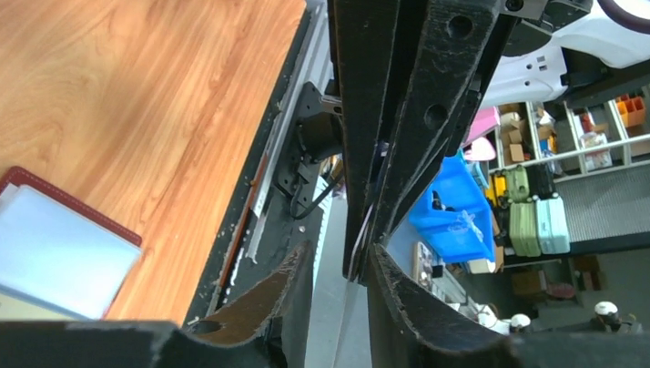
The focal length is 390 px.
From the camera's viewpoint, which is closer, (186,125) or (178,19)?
(186,125)

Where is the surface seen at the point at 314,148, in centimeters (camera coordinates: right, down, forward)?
(-1.4, -4.9, 54.3)

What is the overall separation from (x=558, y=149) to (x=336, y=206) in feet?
15.539

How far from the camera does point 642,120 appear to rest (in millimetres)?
4153

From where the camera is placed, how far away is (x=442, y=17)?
0.416ft

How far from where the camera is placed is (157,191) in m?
0.362

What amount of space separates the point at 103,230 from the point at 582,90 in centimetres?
55.1

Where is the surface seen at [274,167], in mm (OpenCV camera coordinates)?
(-63, -21, 502)

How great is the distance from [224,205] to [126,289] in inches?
5.19

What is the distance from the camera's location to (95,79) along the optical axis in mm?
341

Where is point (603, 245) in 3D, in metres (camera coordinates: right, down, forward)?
(2.872, 0.634, 3.874)

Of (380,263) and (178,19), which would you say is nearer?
(380,263)

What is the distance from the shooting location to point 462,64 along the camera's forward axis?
0.441 ft

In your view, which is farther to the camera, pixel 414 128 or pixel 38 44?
pixel 38 44

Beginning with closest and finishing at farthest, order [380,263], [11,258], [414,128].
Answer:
[380,263] → [414,128] → [11,258]

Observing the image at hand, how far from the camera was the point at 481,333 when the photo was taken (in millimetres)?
66

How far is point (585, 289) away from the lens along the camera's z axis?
4.165 m

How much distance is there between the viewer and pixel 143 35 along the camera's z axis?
39.1cm

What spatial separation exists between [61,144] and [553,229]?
4395 millimetres

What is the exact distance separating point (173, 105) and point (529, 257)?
4730 millimetres

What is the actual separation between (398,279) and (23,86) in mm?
322

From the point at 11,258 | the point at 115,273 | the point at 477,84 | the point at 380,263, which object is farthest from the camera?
the point at 115,273

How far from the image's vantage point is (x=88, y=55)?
1.120 ft
